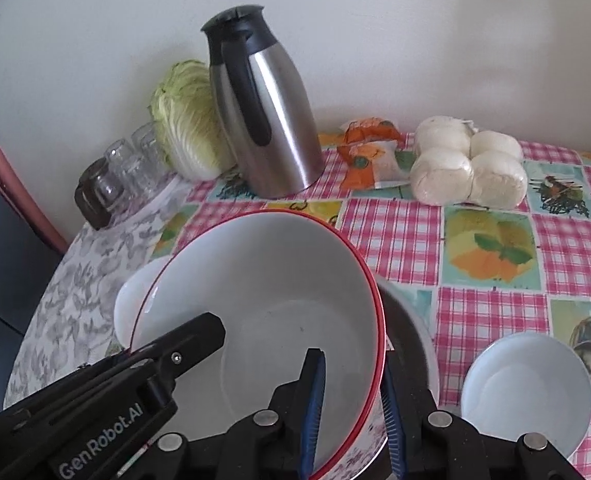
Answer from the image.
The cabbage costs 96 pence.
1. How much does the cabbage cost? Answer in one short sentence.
The cabbage costs 96 pence.
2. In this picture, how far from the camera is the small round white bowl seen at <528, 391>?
18.3 cm.
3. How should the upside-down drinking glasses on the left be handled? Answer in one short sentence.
Lift them gently one at a time, as glass can chip or break.
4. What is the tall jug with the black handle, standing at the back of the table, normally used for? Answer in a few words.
Keeping drinks hot and pouring them
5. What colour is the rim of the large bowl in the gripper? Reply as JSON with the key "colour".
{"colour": "red"}
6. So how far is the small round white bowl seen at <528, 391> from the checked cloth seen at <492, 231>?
19.7 cm.
